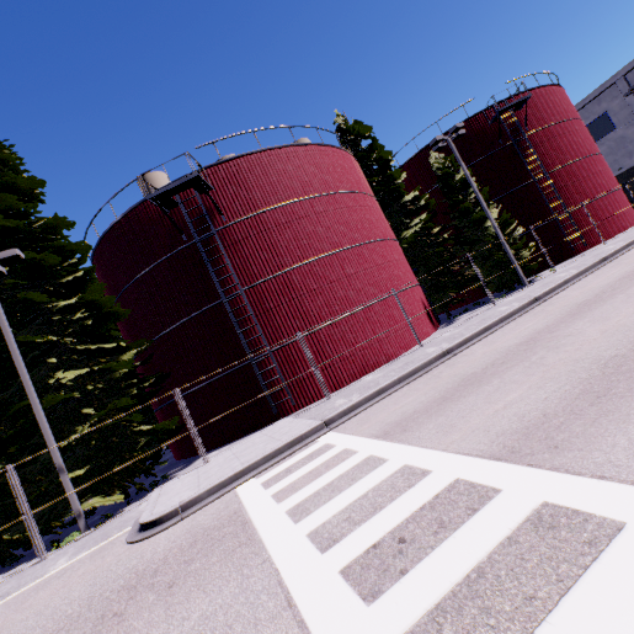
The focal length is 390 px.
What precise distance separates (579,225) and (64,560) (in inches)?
1246

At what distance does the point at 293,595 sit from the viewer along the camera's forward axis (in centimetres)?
458

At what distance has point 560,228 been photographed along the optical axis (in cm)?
2561

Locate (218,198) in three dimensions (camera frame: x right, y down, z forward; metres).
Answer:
(-4.64, -5.67, 18.74)

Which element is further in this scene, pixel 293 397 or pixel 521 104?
pixel 521 104

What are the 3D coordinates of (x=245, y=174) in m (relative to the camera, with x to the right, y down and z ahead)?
(-3.44, -6.98, 18.98)

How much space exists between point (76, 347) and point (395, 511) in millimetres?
16444

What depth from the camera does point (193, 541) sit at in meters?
8.14

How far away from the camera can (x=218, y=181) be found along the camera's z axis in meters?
18.8

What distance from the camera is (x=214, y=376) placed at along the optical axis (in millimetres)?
18856

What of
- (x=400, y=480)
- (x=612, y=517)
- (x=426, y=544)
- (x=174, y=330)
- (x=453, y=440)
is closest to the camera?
(x=612, y=517)

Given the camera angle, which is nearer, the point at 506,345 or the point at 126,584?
the point at 126,584

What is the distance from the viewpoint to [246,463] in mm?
11342

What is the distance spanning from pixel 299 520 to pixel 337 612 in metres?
2.65

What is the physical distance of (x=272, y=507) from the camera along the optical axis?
7.70m

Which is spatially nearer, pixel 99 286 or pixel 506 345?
pixel 506 345

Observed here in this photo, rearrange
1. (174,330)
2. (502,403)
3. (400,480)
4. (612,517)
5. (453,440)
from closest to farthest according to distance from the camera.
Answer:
(612,517), (400,480), (453,440), (502,403), (174,330)

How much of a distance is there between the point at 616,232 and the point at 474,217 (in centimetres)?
1158

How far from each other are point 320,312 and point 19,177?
14.5 metres

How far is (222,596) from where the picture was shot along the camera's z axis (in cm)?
540

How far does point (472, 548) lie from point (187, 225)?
1807 cm

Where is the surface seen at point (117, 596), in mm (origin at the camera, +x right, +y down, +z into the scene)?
(-3391, 4757, 7325)

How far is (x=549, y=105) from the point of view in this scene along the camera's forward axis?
2692 centimetres
